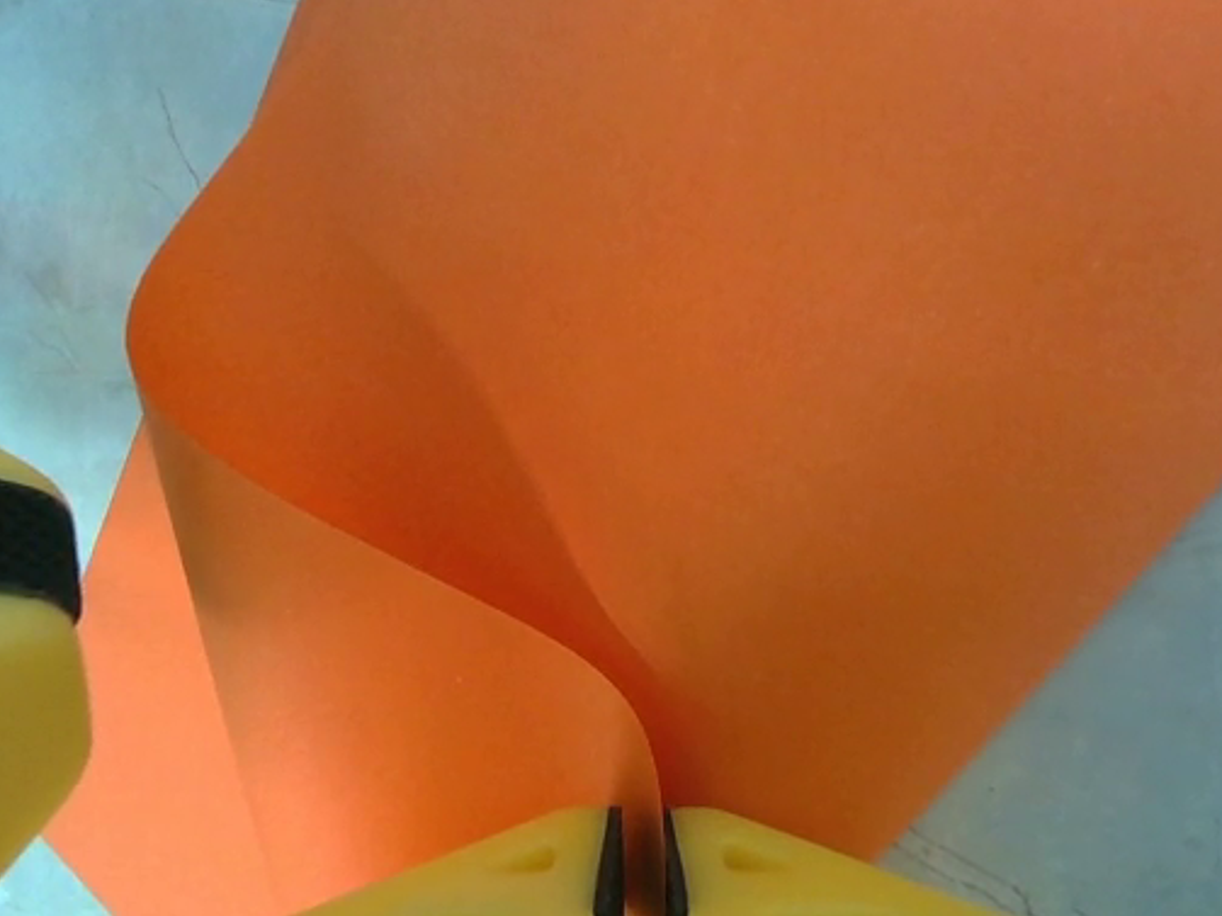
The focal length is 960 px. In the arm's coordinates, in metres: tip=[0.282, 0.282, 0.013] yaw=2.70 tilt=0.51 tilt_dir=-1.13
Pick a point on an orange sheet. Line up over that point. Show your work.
Orange sheet: at (693, 336)
Going straight down, the gripper lands at: (644, 851)
Error right in the image ≈ 0.006 m
Error up in the image ≈ 0.050 m
Image right, in the arm's axes = (cos(yaw), sin(yaw)) = (cos(2.70), sin(2.70)) = (-0.904, 0.427)
Image up, in the arm's axes = (-sin(yaw), cos(yaw)) = (-0.427, -0.904)
Move = error right × image right + error up × image up = 0.006 × (-0.904, 0.427) + 0.050 × (-0.427, -0.904) = (-0.027, -0.043) m
Target = tip + move = (0.282, 0.282) + (-0.027, -0.043) = (0.255, 0.239) m
Distance to move = √((-0.027)² + (-0.043)²) = 0.051 m
Lined up to begin with (within 0.02 m)? 0.051 ≥ 0.02, so no
